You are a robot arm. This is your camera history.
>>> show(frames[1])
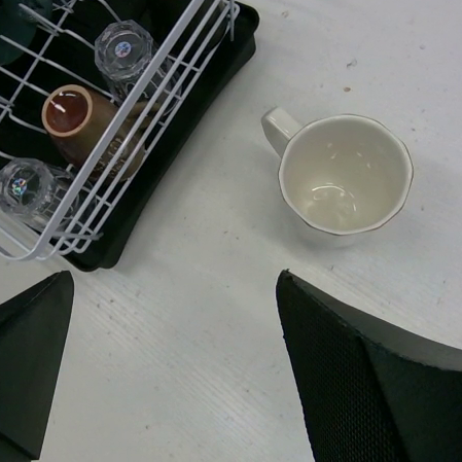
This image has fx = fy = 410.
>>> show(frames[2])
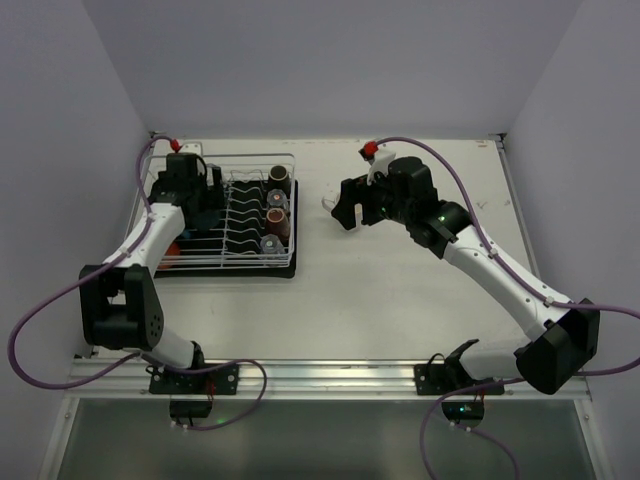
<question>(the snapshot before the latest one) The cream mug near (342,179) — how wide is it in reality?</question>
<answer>Roughly 81 mm.</answer>
